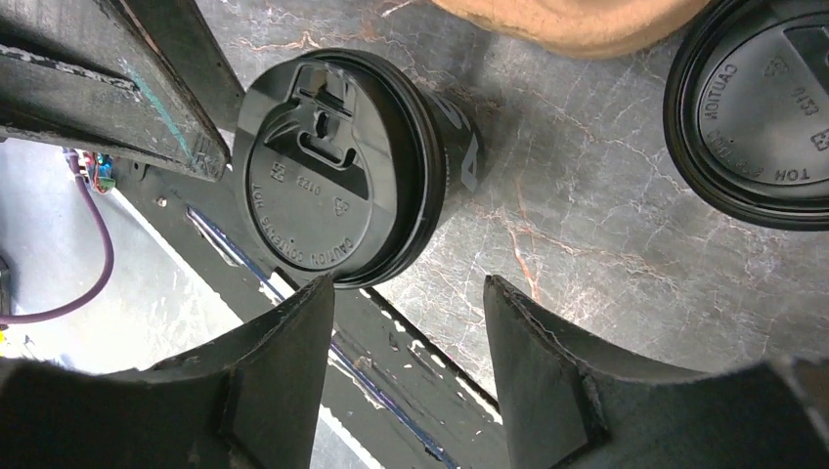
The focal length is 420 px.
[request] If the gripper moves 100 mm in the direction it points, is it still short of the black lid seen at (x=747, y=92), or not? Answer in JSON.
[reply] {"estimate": false}
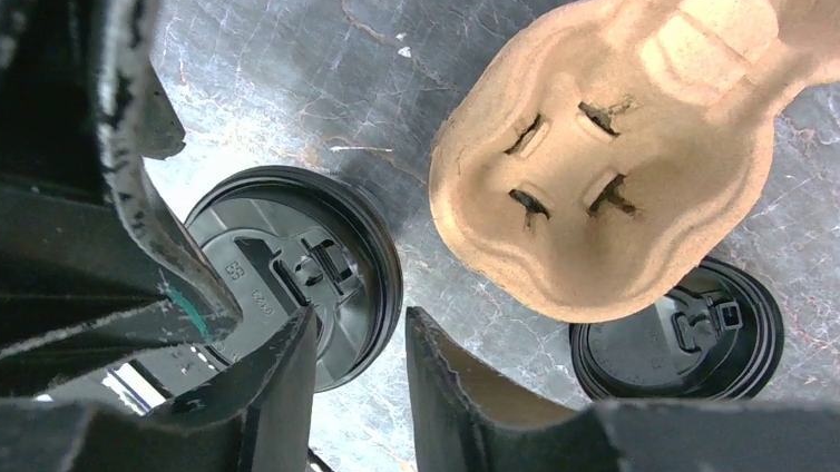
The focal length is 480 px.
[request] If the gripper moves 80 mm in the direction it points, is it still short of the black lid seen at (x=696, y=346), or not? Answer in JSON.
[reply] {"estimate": false}
